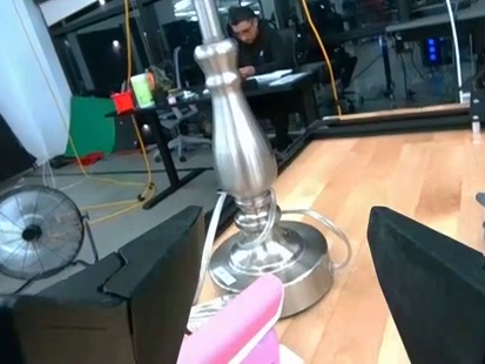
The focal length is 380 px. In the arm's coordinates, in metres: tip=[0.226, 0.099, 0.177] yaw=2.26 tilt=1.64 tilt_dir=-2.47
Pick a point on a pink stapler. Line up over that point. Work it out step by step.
Pink stapler: at (235, 339)
Spot straight below the gripper: below the image
Offset right in the image ~ -0.047 m
Offset up in the image ~ 0.101 m
Image right, in the arm's axes = (cos(yaw), sin(yaw)) = (cos(2.26), sin(2.26)) = (-0.636, 0.772)
Image up, in the arm's axes = (-sin(yaw), cos(yaw)) = (-0.772, -0.636)
Move = offset right * image right + offset up * image up = -0.047 * (-0.636, 0.772) + 0.101 * (-0.772, -0.636) = (-0.048, -0.101) m
Target = tip + move = (0.226, 0.099) + (-0.048, -0.101) = (0.178, -0.002) m
Distance to move = sqrt((-0.048)**2 + (-0.101)**2) = 0.112 m
Lined up to begin with (within 0.02 m)? 0.112 >= 0.02, so no
